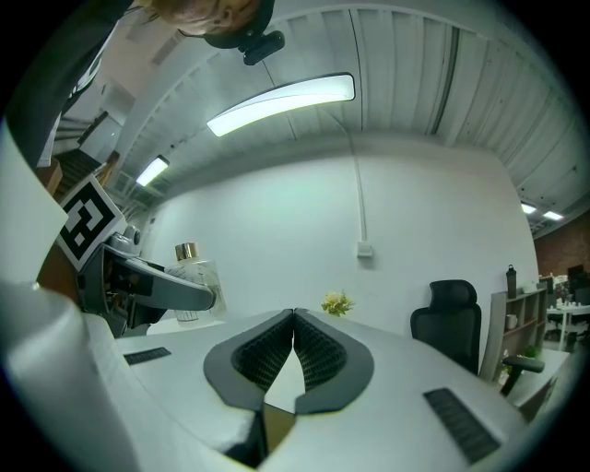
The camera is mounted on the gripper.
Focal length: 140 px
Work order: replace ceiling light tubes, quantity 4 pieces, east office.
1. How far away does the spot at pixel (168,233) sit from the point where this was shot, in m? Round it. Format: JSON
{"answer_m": 1.57}
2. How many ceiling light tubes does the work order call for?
4 pieces
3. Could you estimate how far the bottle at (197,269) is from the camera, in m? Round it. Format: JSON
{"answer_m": 0.12}
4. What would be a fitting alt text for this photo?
Fisheye view past a closed gripper toward a white office wall, with a ceiling light overhead.
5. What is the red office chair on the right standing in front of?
The chair is black, not red; it's in front of a white wall.
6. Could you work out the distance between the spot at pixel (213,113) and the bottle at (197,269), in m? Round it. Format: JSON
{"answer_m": 1.71}
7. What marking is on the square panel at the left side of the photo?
It has a blocky black-and-white pattern, like a fiducial marker.
